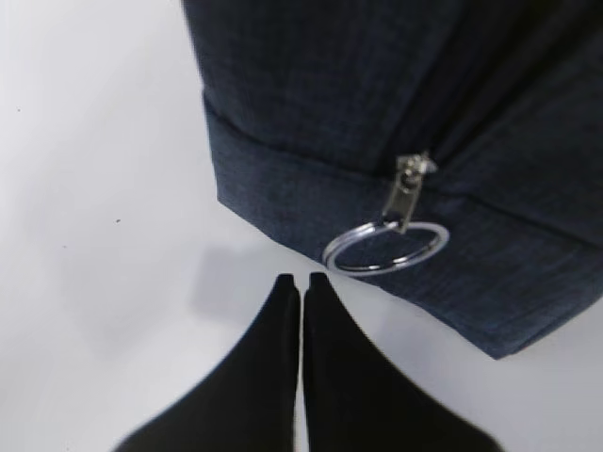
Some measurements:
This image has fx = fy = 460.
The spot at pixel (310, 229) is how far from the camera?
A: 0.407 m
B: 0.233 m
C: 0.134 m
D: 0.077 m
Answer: C
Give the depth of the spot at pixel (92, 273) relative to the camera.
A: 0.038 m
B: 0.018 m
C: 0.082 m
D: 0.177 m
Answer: D
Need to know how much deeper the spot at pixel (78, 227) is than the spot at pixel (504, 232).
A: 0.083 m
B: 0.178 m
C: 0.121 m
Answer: A
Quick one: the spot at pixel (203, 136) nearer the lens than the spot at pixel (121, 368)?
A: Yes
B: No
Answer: B
